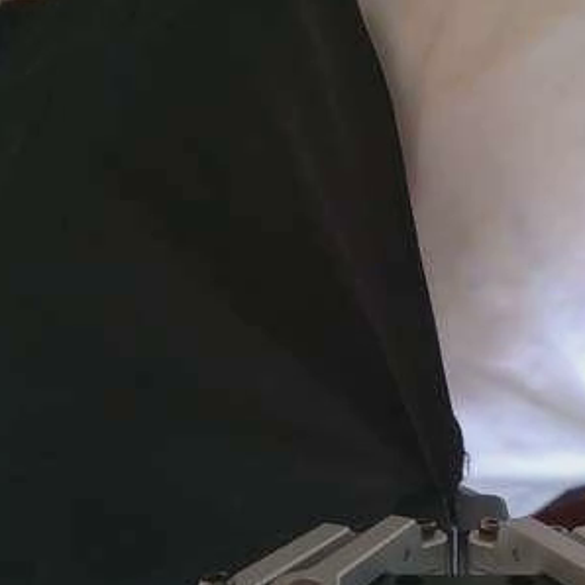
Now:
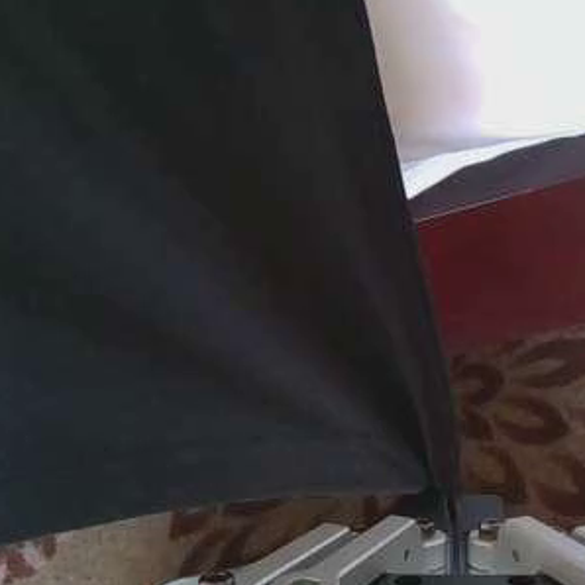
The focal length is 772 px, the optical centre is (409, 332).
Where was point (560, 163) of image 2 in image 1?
out of view
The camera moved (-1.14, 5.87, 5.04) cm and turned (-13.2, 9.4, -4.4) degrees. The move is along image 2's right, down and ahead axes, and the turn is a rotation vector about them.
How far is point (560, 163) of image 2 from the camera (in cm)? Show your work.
In image 1: out of view, so can't triangulate
Depth by eye ≈ 37.7 cm
